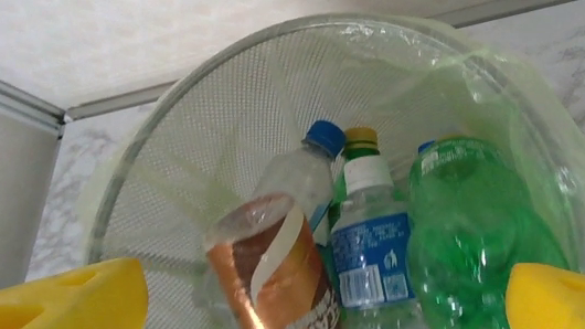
Left or right: which way does the yellow cap located at column 360, row 137 travel to reach the green bottle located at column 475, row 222 in this shot?
right

Does moving the yellow cap located at column 360, row 137 to where the green bottle is mean moving it farther from the camera or closer to the camera?
closer

On screen, is the yellow cap located at column 360, row 137 positioned down or up compared with the green bottle?
up

